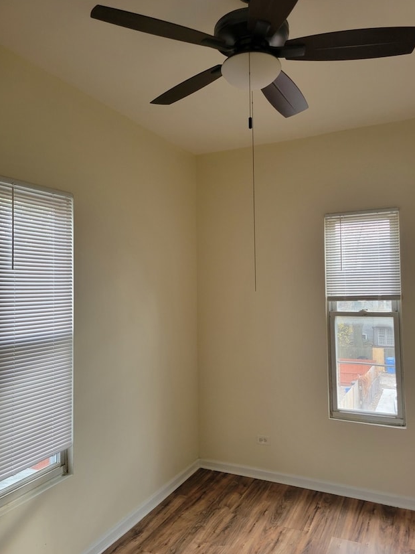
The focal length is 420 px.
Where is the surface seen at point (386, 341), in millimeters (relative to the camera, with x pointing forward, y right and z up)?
(3250, 1381, -496)

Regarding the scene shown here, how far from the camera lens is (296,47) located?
1638 millimetres

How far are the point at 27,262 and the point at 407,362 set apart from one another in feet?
8.88

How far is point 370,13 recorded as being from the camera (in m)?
1.91

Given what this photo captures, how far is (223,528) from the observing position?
2885 millimetres

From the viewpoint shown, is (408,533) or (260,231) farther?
(260,231)

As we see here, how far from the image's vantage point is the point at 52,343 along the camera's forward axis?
2366 millimetres

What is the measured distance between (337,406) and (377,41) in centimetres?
269

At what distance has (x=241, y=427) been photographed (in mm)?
3749

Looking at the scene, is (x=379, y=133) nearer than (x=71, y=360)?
No

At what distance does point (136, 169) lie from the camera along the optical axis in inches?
124

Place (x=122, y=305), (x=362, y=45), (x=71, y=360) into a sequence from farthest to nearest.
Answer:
(x=122, y=305)
(x=71, y=360)
(x=362, y=45)

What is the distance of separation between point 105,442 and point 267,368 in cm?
151

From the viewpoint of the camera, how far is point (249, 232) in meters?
3.75

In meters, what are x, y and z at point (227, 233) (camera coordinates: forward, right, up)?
(3.85, 0.18, 0.40)

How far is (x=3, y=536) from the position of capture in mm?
2061

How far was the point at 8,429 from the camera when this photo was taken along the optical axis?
6.88 feet

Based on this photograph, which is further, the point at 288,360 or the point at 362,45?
the point at 288,360

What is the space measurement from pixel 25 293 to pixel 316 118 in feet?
7.76

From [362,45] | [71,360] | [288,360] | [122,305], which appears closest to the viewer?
[362,45]

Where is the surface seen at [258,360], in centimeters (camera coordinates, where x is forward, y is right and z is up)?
(369, 45, -73)

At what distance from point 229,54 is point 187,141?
1937 millimetres

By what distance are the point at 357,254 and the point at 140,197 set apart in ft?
5.72
